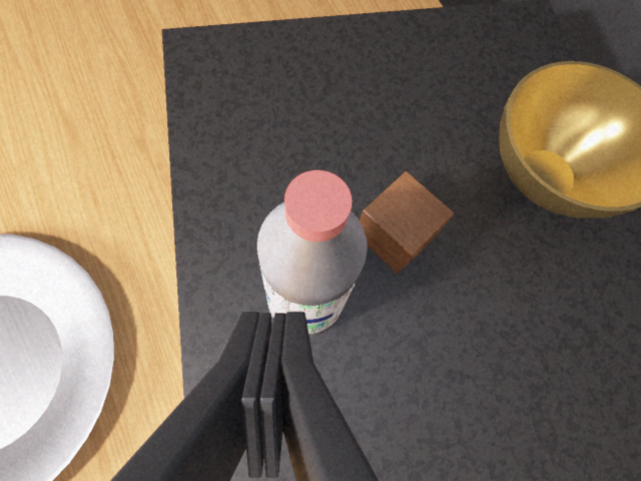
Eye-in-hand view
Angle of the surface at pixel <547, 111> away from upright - 37°
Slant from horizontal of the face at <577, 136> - 47°
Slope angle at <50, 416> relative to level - 21°
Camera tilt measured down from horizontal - 69°
